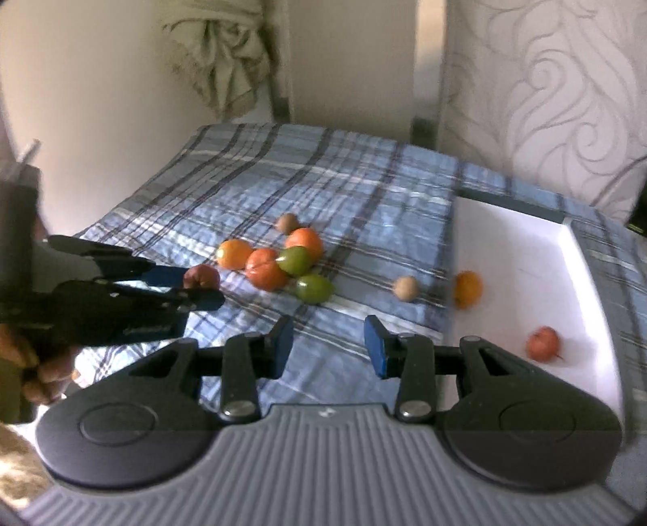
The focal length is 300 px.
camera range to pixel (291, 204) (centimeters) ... 39.2
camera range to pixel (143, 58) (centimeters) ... 44.9
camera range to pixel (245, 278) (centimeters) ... 29.3
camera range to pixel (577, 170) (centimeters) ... 45.3
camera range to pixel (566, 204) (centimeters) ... 37.9
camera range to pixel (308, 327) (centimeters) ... 24.7
